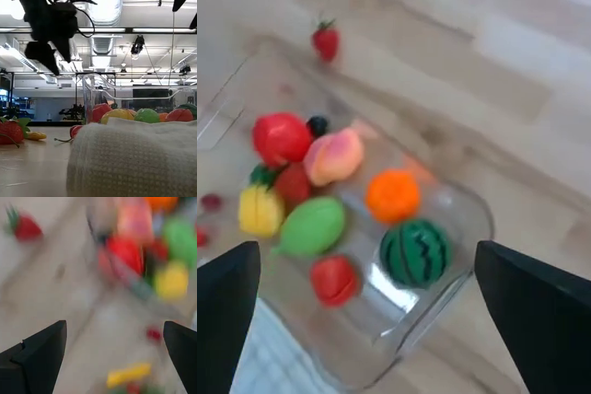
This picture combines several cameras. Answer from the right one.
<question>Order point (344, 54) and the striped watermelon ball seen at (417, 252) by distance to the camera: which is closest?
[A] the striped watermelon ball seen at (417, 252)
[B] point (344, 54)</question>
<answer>A</answer>
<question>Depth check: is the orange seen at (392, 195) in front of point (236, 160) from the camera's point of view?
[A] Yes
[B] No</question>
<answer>A</answer>
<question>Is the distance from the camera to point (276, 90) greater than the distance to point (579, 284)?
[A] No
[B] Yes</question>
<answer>B</answer>
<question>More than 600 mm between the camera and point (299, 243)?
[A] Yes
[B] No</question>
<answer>B</answer>
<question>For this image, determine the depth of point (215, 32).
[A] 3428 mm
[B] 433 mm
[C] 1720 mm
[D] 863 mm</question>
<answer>B</answer>
